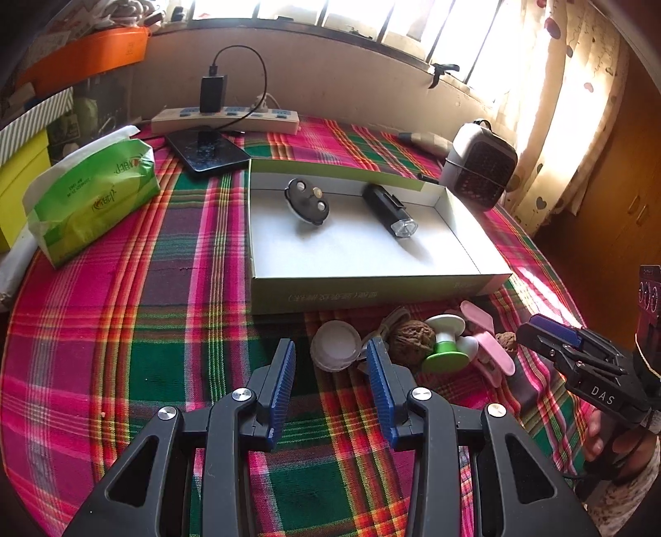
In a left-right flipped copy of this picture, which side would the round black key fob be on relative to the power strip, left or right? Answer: left
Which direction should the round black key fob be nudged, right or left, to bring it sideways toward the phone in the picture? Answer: left
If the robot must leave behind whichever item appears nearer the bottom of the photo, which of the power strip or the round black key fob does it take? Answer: the power strip
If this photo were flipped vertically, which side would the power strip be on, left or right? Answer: left
